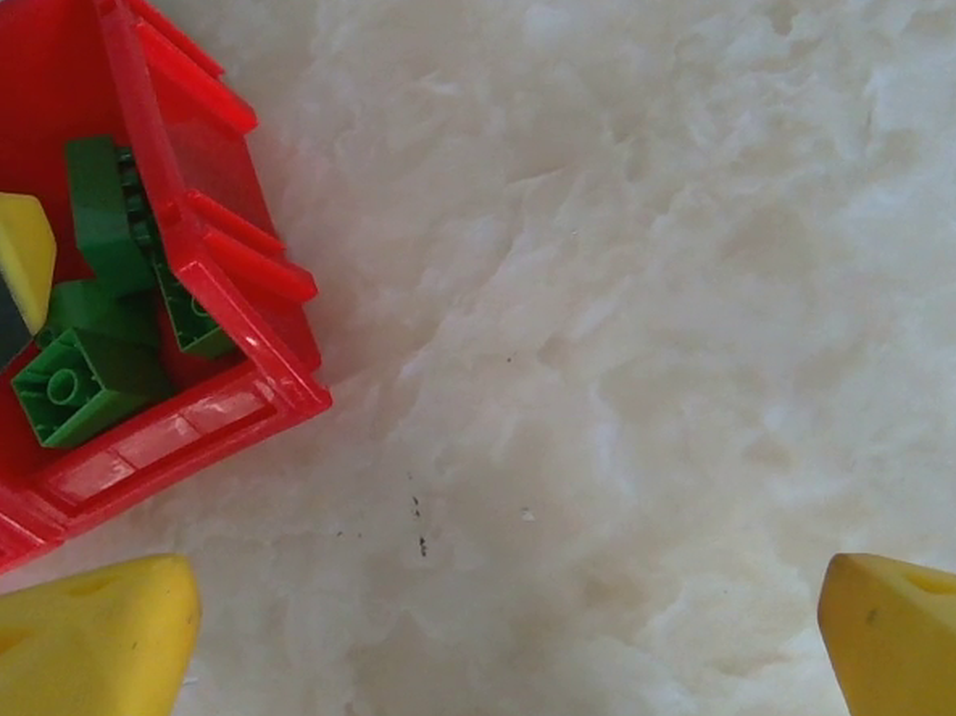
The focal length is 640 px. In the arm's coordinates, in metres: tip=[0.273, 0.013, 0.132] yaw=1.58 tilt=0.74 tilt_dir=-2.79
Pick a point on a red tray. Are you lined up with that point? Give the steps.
Red tray: at (89, 62)
Where the gripper would land if it went straight down: (616, 537)
Error right in the picture ≈ -0.191 m
Error up in the picture ≈ 0.182 m
Picture right, in the arm's axes = (cos(yaw), sin(yaw)) = (cos(1.58), sin(1.58)) = (-0.009, 1.000)
Picture up, in the arm's axes = (-sin(yaw), cos(yaw)) = (-1.000, -0.009)
Move = error right * picture right + error up * picture up = -0.191 * (-0.009, 1.000) + 0.182 * (-1.000, -0.009) = (-0.180, -0.193) m
New position = tip + move = (0.273, 0.013) + (-0.180, -0.193) = (0.093, -0.180) m
Distance to move = sqrt((-0.180)^2 + (-0.193)^2) = 0.264 m
Lined up (within 0.02 m)? 0.264 >= 0.02, so no
